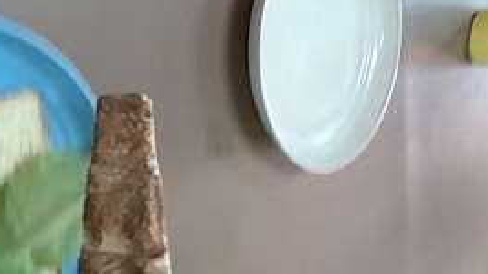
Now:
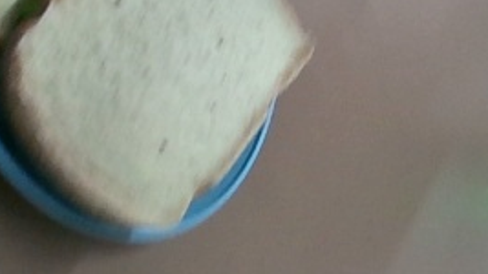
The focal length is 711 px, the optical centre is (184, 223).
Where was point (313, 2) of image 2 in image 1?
[172, 234]
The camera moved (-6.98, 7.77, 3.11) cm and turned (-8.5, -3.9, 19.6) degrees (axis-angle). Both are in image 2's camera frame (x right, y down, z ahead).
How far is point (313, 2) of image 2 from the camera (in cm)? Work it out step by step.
Same point in image 1: (172, 234)
Lens distortion: small
Corrected for the turn = (172, 234) rotated by (8.5, 3.9, -19.6) degrees = (206, 125)
Disparity in y = 125 - 2 = 123 px
Pixels from centre = 125 - 223 = -98 px
Depth = (focal length * move down - pixels from centre * move ahead) / disparity = (711 * 7.77 - (-98) * 3.11) / 123 = (5524.47 - (-304.78)) / 123 = 5829.25 / 123 = 47.4 cm
